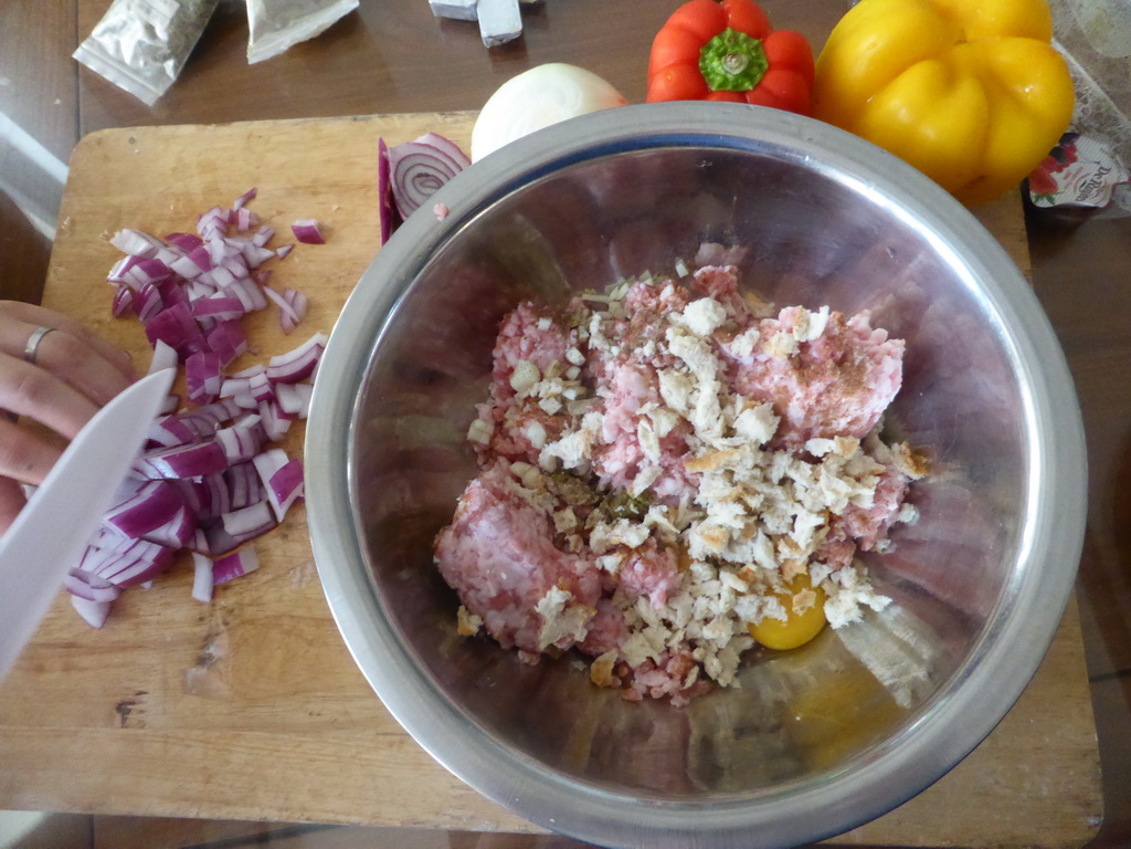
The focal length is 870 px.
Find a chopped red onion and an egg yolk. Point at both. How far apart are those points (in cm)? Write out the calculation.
Chopped red onion: pixel (210, 432), depth: about 35.3 cm
Egg yolk: pixel (795, 618), depth: about 30.4 cm
Difference across the image: about 23.3 cm
Depth difference = 35.3 - 30.4 = 4.9 cm
Distance = sqrt(difference across the image^2 + depth difference^2) = sqrt(23.3^2 + 4.9^2) = 23.8 cm
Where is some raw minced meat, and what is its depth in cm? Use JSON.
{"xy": [673, 479], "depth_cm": 30.6}
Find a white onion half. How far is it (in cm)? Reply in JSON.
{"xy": [538, 104], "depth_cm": 34.4}
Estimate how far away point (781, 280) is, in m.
0.338
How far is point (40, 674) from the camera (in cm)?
34.2
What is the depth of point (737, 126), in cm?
28.7
